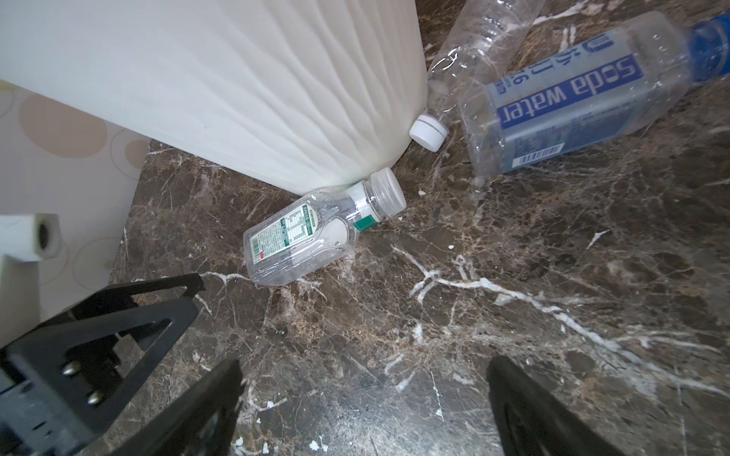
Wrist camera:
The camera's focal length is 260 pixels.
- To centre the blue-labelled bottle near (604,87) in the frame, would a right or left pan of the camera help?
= right
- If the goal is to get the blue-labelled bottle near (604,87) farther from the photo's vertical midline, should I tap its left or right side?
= left
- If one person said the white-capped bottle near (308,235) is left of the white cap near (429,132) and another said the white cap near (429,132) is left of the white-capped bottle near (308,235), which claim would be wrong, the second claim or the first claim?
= the second claim
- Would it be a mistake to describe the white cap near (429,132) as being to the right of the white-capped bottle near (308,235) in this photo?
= no
